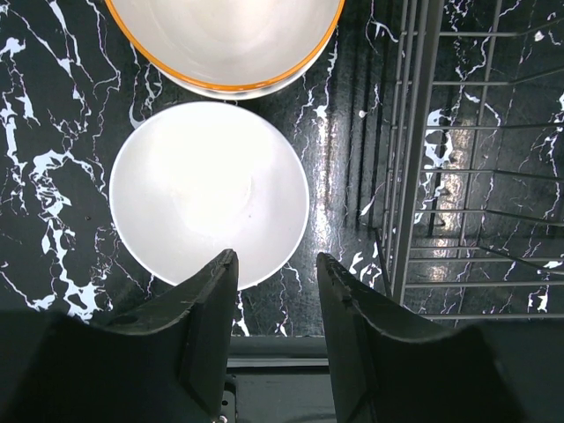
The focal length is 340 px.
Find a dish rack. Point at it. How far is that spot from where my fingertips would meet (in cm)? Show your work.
Where the fingertips would meet: at (278, 259), depth ~ 14.9 cm
Dish rack: at (404, 250), depth ~ 16.4 cm
Ahead = object depth - fingertip depth = 16.4 - 14.9 = 1.5 cm
Right of the fingertips ~ 6.0 cm
Down from the fingertips ~ -0.2 cm
Distance = sqrt(ahead**2 + right**2 + down**2) = sqrt(1.5**2 + 6.0**2 + (-0.2)**2) = 6.2 cm
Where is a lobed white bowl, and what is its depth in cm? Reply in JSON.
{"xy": [208, 180], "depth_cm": 25.7}
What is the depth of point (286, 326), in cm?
30.6
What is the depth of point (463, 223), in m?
0.258
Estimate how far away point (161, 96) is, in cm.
24.5
